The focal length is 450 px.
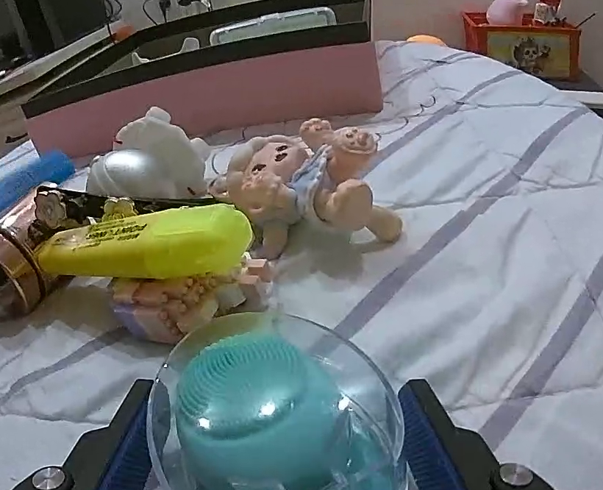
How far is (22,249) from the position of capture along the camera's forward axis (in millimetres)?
166

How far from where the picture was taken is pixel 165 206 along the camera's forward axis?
7.00 inches

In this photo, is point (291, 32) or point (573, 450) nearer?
point (573, 450)

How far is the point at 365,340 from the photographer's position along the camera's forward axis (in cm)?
13.3

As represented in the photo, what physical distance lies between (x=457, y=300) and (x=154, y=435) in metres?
0.098

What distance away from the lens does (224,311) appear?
149 millimetres

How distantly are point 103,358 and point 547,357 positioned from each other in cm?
14.4

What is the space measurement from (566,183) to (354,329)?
122 mm

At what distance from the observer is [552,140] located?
0.679 ft

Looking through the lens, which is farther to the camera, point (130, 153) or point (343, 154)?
point (130, 153)

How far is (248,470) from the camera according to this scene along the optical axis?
80mm

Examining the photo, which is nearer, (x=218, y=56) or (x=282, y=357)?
(x=282, y=357)

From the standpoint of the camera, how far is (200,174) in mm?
227

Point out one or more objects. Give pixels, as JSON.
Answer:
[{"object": "clear case", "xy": [280, 448]}]

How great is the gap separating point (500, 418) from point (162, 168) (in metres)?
0.171

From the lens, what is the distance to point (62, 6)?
1.087 m

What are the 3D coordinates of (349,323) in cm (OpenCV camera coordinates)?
(1.5, 2.4, 14.0)

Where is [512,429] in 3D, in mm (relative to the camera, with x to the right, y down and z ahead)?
(53, 45, 98)
